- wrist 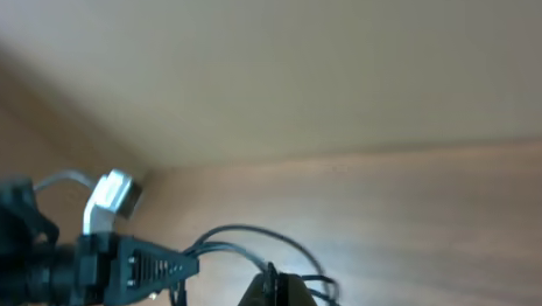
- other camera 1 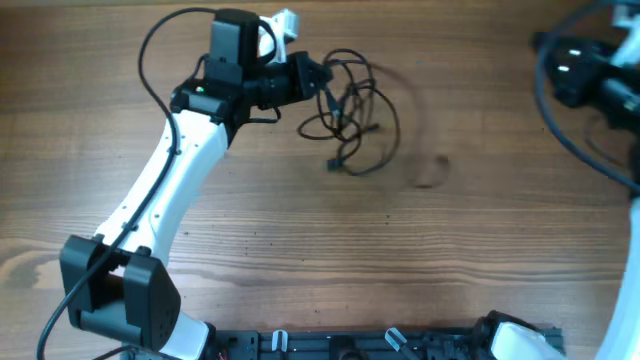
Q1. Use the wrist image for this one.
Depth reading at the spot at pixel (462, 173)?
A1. about 21.8 inches

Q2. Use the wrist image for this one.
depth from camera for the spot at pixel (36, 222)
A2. about 14.4 inches

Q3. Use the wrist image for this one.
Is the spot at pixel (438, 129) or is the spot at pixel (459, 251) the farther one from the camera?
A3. the spot at pixel (438, 129)

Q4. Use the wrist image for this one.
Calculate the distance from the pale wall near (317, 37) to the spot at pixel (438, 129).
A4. about 9.2 inches

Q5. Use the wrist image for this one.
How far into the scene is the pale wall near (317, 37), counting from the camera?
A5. about 21.1 inches

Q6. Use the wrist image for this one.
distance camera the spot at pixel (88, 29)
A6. about 29.2 inches

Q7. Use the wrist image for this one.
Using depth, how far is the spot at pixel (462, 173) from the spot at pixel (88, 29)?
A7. about 28.4 inches

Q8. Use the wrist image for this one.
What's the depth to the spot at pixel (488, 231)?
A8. about 18.7 inches

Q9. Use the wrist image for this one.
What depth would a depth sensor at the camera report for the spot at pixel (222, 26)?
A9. about 23.3 inches

